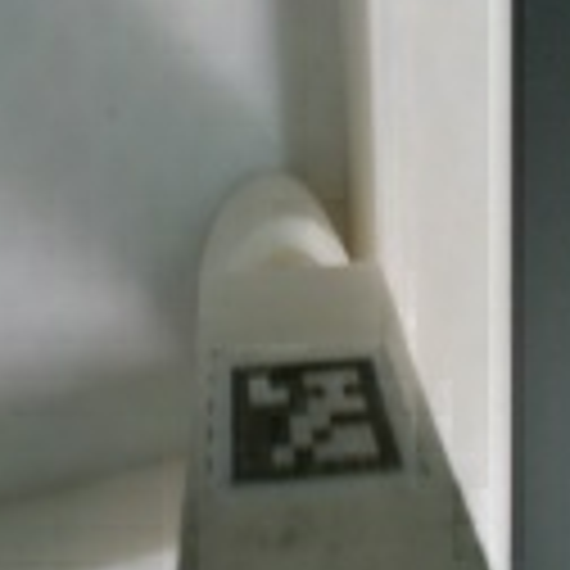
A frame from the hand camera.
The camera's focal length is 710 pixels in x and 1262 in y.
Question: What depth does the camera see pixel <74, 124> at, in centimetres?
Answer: 15.2 centimetres

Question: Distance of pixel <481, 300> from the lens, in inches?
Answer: 5.6 inches

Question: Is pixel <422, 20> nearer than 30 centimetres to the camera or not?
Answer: Yes

